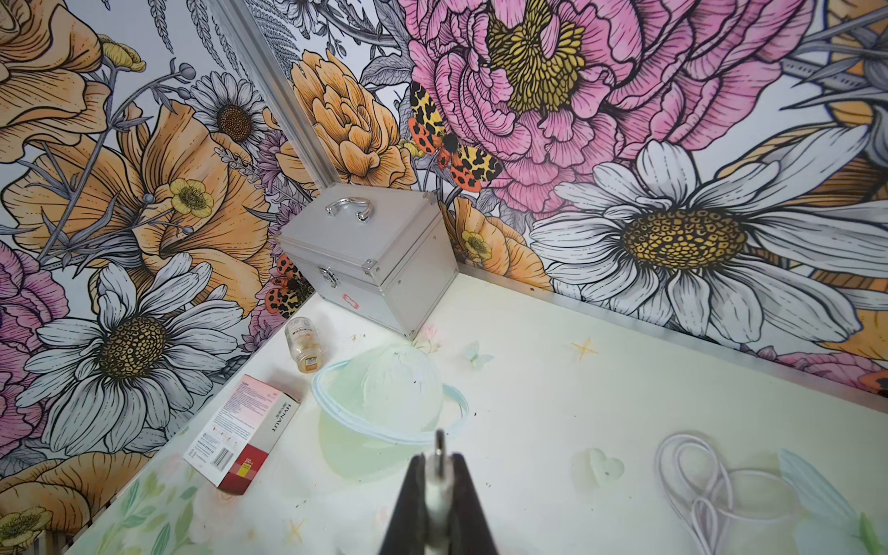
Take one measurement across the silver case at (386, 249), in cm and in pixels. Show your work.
Physical size ≈ 28.4 cm
Edges: (302, 210), (451, 280)
Size in the image = √((451 − 302)² + (280 − 210)²) = 165 px
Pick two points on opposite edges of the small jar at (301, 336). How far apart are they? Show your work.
Physical size ≈ 9.9 cm
Edges: (295, 317), (312, 372)
Size in the image = √((312 − 295)² + (372 − 317)²) = 58 px
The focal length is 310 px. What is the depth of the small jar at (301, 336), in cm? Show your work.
Distance = focal length × physical size ÷ size in the image = 310 × 9.9 ÷ 58 = 52.9 cm
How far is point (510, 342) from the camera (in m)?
0.458
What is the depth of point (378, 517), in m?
0.367
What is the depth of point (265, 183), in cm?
59.7
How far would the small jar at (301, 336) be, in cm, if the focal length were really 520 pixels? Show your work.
Distance = focal length × physical size ÷ size in the image = 520 × 9.9 ÷ 58 = 88.8 cm
